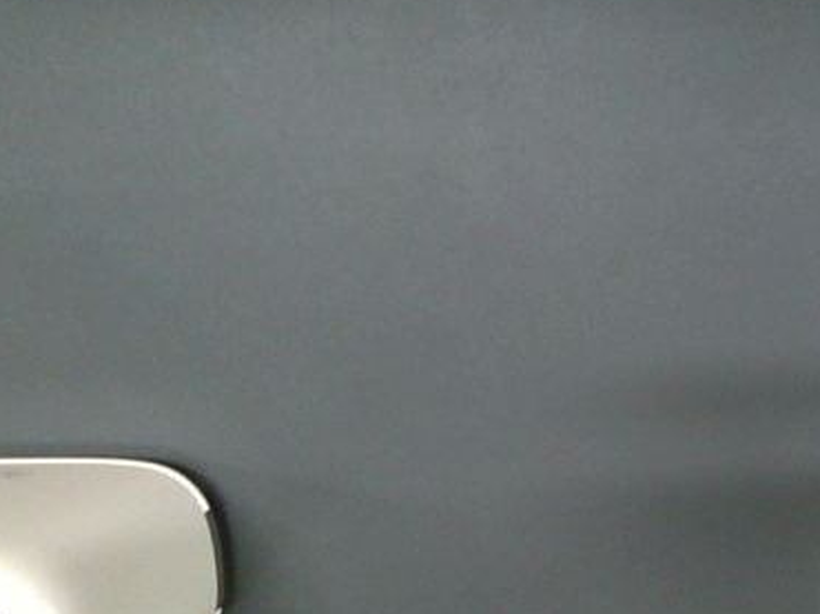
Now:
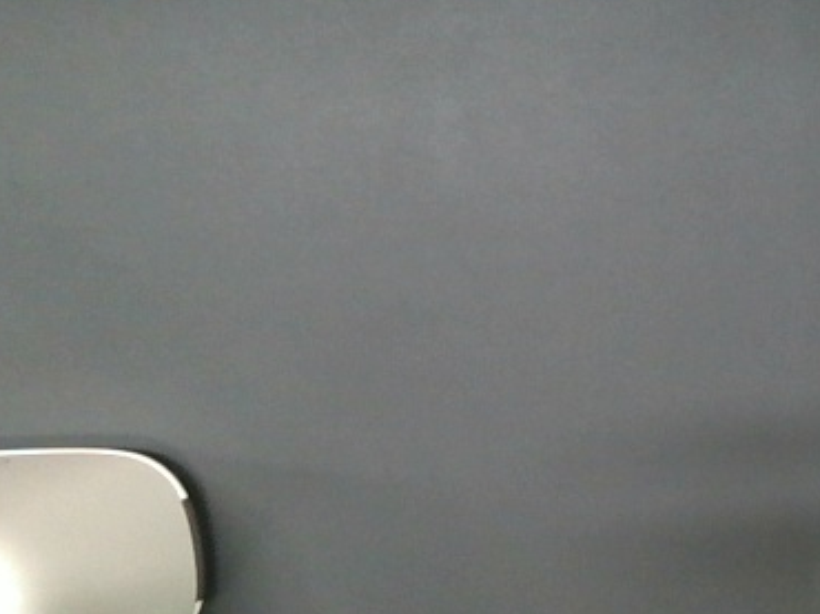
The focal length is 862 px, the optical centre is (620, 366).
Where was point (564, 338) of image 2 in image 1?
[585, 364]
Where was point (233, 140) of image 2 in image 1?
[263, 159]
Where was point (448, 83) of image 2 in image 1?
[480, 110]
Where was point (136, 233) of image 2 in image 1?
[163, 247]
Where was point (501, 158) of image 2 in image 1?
[530, 187]
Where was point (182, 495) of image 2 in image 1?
[205, 507]
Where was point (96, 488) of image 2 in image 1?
[122, 502]
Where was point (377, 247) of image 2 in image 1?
[404, 269]
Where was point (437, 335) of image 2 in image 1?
[461, 358]
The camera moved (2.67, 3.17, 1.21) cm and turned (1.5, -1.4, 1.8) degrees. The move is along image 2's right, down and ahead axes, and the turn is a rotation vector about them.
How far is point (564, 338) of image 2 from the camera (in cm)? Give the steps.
In image 1: (585, 364)
Lens distortion: small
With the camera's turn undone = (585, 364) rotated by (-1.5, 1.4, -1.8) degrees = (606, 387)
Disparity in y = 387 − 338 = 49 px
Pixels from centre = 387 − 366 = 21 px
Depth = (focal length × move down − pixels from centre × move ahead) ÷ disparity = (862 × 3.17 − 21 × 1.21) ÷ 49 = (2732.54 − 25.41) ÷ 49 = 2707.13 ÷ 49 = 55.2 cm
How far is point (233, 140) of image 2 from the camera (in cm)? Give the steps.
In image 1: (263, 159)
Lens distortion: small
With the camera's turn undone = (263, 159) rotated by (-1.5, 1.4, -1.8) degrees = (284, 195)
Disparity in y = 195 − 140 = 55 px
Pixels from centre = 195 − 366 = -171 px
Depth = (focal length × move down − pixels from centre × move ahead) ÷ disparity = (862 × 3.17 − (-171) × 1.21) ÷ 55 = (2732.54 − (-206.91)) ÷ 55 = 2939.45 ÷ 55 = 53.4 cm
